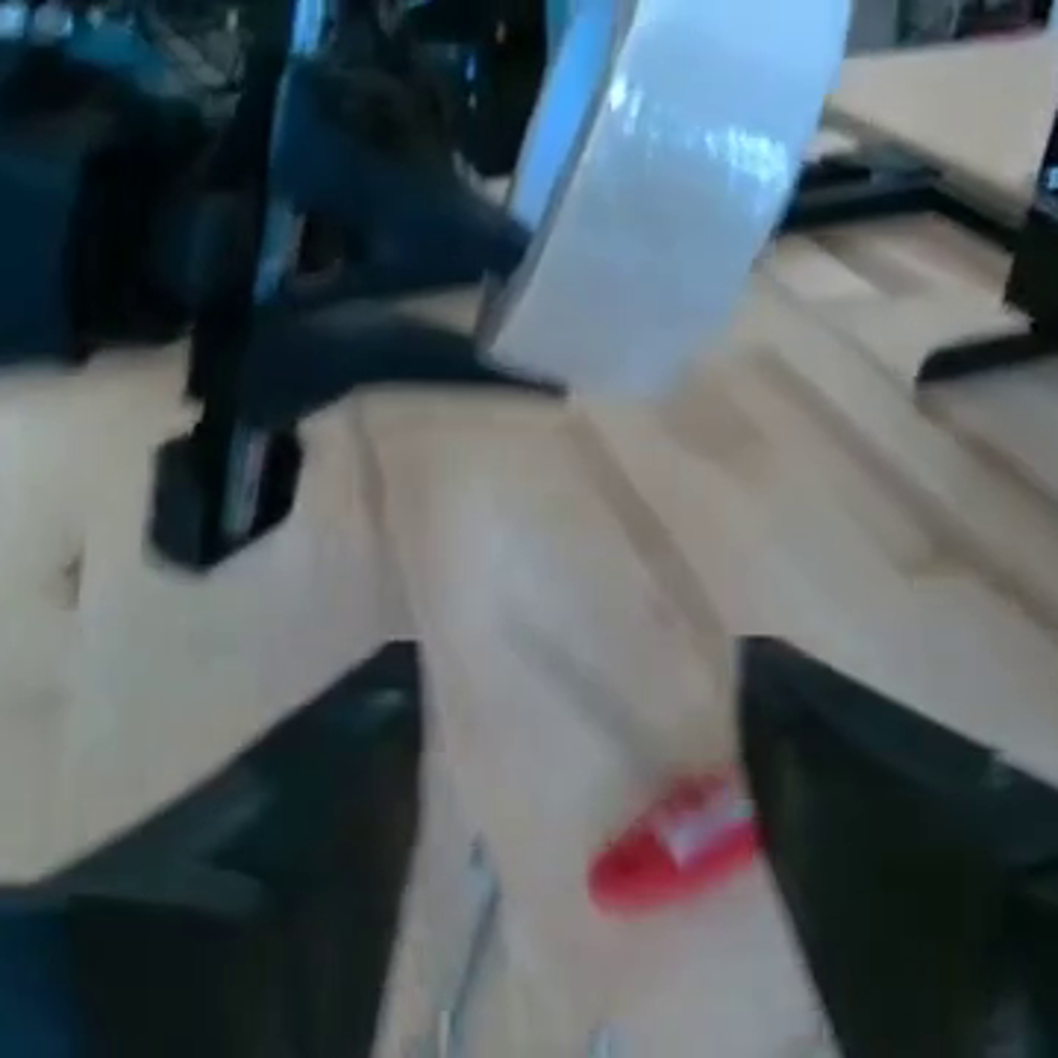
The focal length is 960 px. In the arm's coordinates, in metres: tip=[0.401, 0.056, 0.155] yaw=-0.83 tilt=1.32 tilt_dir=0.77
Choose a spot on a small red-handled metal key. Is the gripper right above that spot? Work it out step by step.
Small red-handled metal key: pixel (680, 839)
Going straight down, the gripper lands: below the picture
Error right in the picture ≈ 0.027 m
Error up in the picture ≈ 0.085 m
Picture right, in the arm's axes = (cos(yaw), sin(yaw)) = (cos(-0.83), sin(-0.83)) = (0.675, -0.738)
Picture up, in the arm's axes = (-sin(yaw), cos(yaw)) = (0.738, 0.675)
Move = error right * picture right + error up * picture up = 0.027 * (0.675, -0.738) + 0.085 * (0.738, 0.675) = (0.081, 0.037) m
Goal = tip + move = (0.401, 0.056) + (0.081, 0.037) = (0.482, 0.093) m
Distance to move = sqrt(0.081^2 + 0.037^2) = 0.089 m
Lined up (within 0.02 m)? 0.089 >= 0.02, so no
